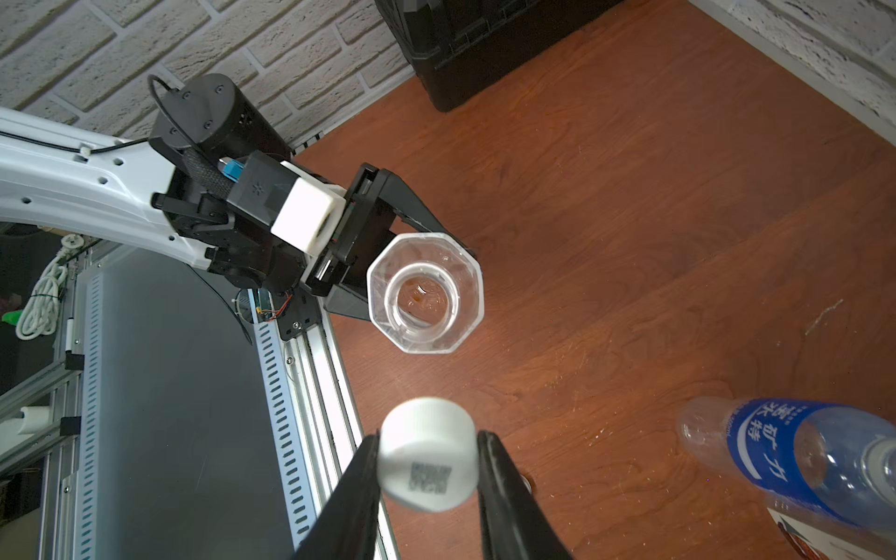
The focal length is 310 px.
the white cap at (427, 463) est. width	1.1 in
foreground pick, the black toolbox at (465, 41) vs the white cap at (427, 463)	the white cap
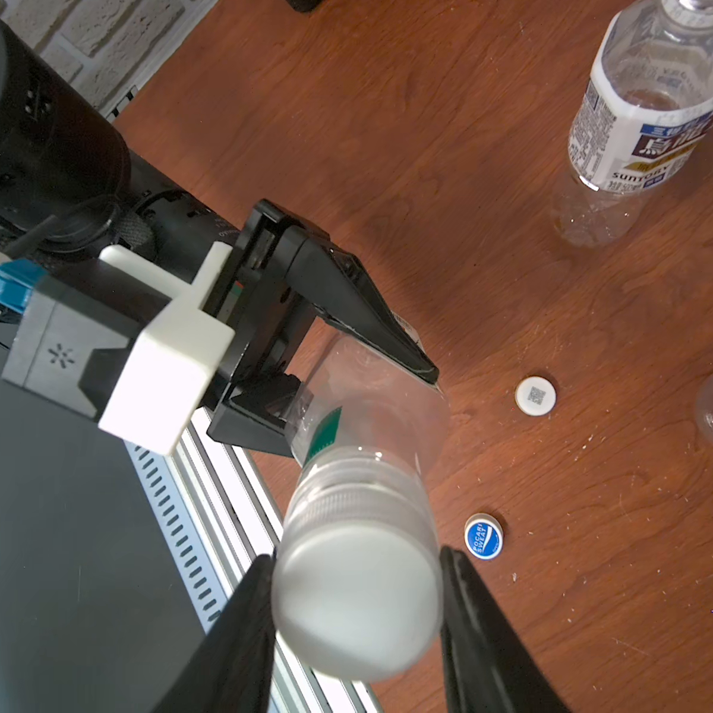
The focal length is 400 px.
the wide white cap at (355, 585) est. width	1.4 in
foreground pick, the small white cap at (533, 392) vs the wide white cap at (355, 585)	the wide white cap
